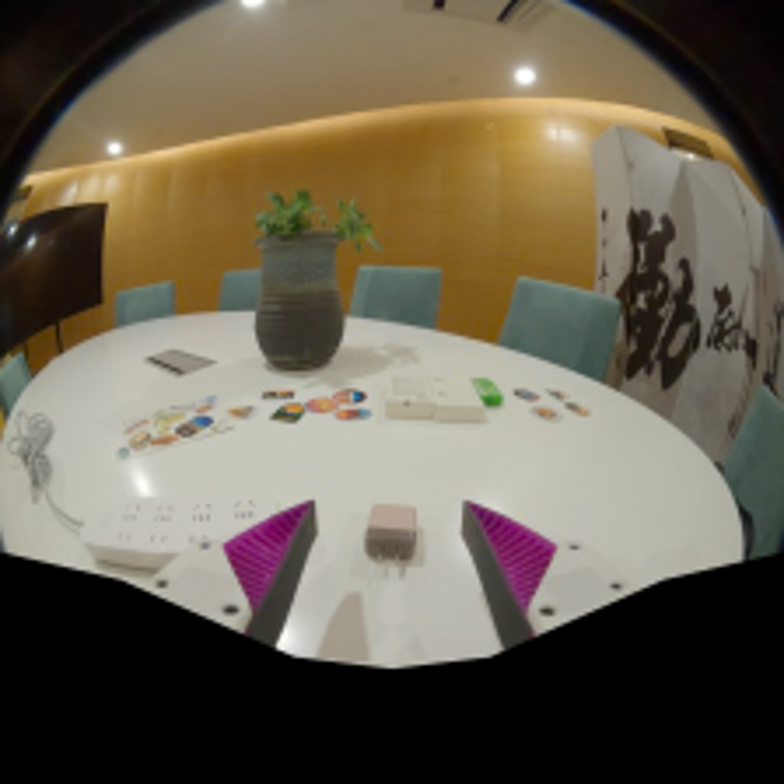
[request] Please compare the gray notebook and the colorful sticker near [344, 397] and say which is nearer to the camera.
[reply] the colorful sticker
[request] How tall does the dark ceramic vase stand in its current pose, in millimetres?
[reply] Its top is 261 mm up.
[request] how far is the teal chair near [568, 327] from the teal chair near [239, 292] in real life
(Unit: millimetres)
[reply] About 1731 mm.
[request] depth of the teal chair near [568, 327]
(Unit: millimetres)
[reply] About 1021 mm.
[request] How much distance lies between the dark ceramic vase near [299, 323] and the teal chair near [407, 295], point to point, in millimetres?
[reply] The distance is about 961 mm.
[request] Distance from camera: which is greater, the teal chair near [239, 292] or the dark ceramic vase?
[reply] The teal chair is the more distant one.
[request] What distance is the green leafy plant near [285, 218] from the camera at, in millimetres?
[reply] Close to 476 mm.
